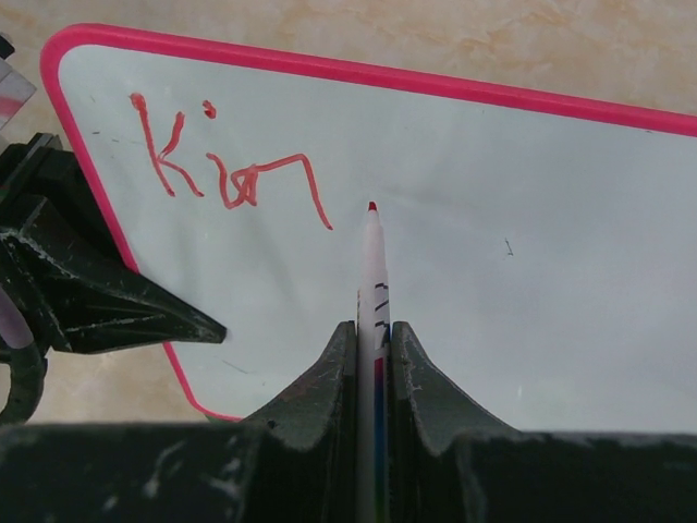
| depth to pixel x=619, y=129 | 6.1 inches |
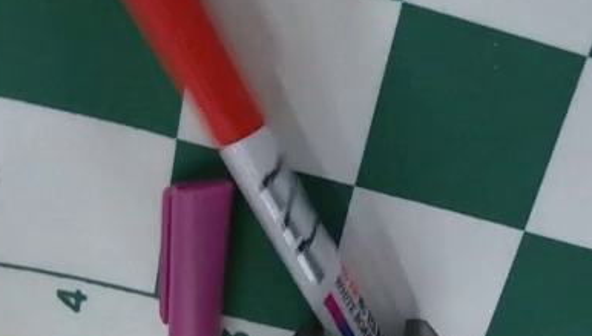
| depth to pixel x=523, y=46 | 4.9 inches |
